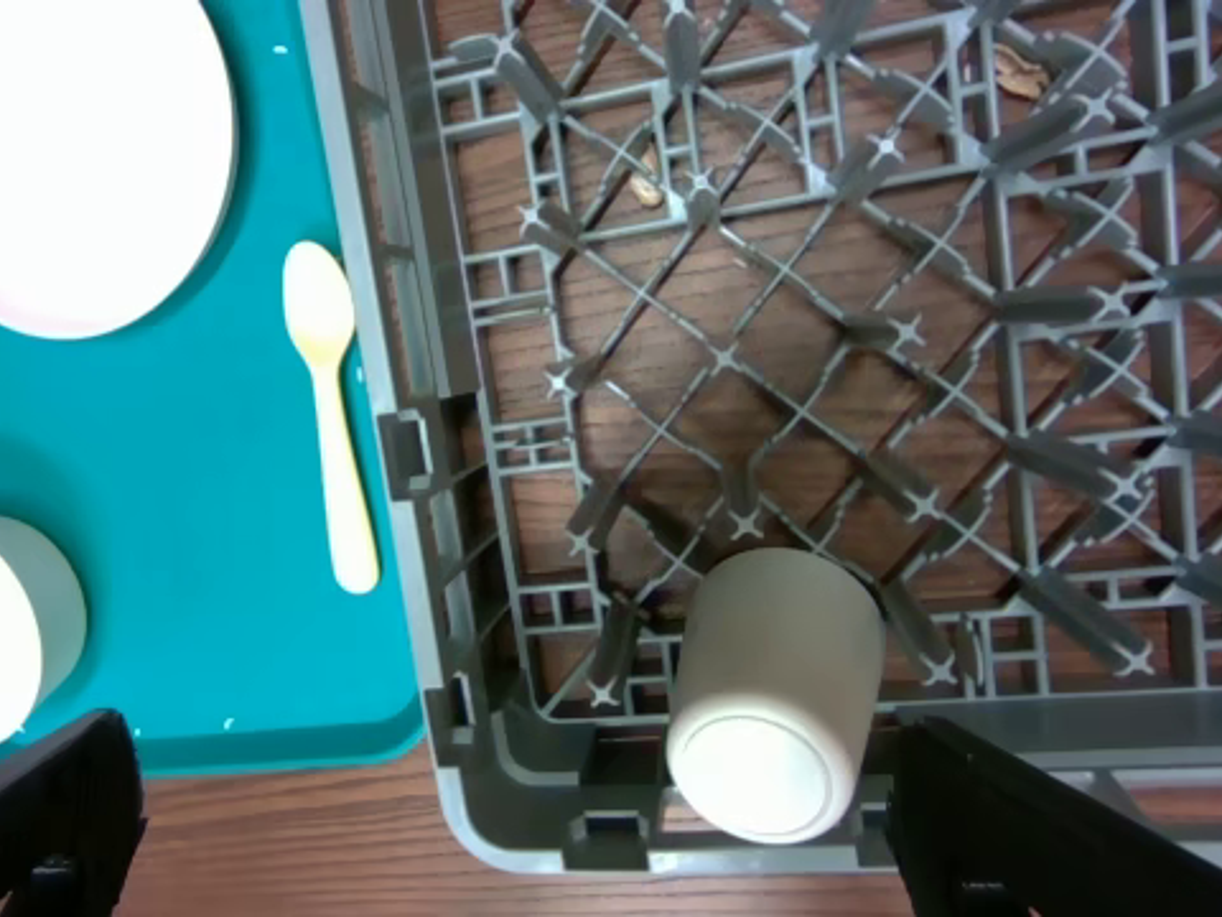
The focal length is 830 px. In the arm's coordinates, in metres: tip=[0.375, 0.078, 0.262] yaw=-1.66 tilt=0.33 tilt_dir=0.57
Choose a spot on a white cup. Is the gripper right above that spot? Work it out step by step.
White cup: pixel (777, 686)
Where the gripper would land: (644, 438)
Gap right in the picture ≈ 0.047 m
Gap up in the picture ≈ -0.059 m
Picture right, in the arm's axes = (cos(yaw), sin(yaw)) = (cos(-1.66), sin(-1.66)) = (-0.089, -0.996)
Picture up, in the arm's axes = (-sin(yaw), cos(yaw)) = (0.996, -0.089)
Move = gap right × picture right + gap up × picture up = 0.047 × (-0.089, -0.996) + (-0.059) × (0.996, -0.089) = (-0.063, -0.042) m
New position = tip + move = (0.375, 0.078) + (-0.063, -0.042) = (0.312, 0.036) m
Distance to move = √((-0.063)² + (-0.042)²) = 0.076 m
Lined up (within 0.02 m)? 0.076 ≥ 0.02, so no
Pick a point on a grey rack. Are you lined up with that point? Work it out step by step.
Grey rack: pixel (1004, 411)
Where the gripper would land: (644, 438)
Gap right in the picture ≈ 0.134 m
Gap up in the picture ≈ 0.016 m
Picture right, in the arm's axes = (cos(yaw), sin(yaw)) = (cos(-1.66), sin(-1.66)) = (-0.089, -0.996)
Picture up, in the arm's axes = (-sin(yaw), cos(yaw)) = (0.996, -0.089)
Move = gap right × picture right + gap up × picture up = 0.134 × (-0.089, -0.996) + 0.016 × (0.996, -0.089) = (0.004, -0.135) m
New position = tip + move = (0.375, 0.078) + (0.004, -0.135) = (0.379, -0.057) m
Distance to move = √(0.004² + (-0.135)²) = 0.135 m
Lined up (within 0.02 m)? 0.135 ≥ 0.02, so no
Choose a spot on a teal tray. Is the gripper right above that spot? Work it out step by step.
Teal tray: pixel (126, 436)
Where the gripper would land: (644, 438)
Gap right in the picture ≈ -0.256 m
Gap up in the picture ≈ -0.011 m
Picture right, in the arm's axes = (cos(yaw), sin(yaw)) = (cos(-1.66), sin(-1.66)) = (-0.089, -0.996)
Picture up, in the arm's axes = (-sin(yaw), cos(yaw)) = (0.996, -0.089)
Move = gap right × picture right + gap up × picture up = -0.256 × (-0.089, -0.996) + (-0.011) × (0.996, -0.089) = (0.012, 0.256) m
New position = tip + move = (0.375, 0.078) + (0.012, 0.256) = (0.387, 0.334) m
Distance to move = √(0.012² + 0.256²) = 0.256 m
Lined up (within 0.02 m)? 0.256 ≥ 0.02, so no
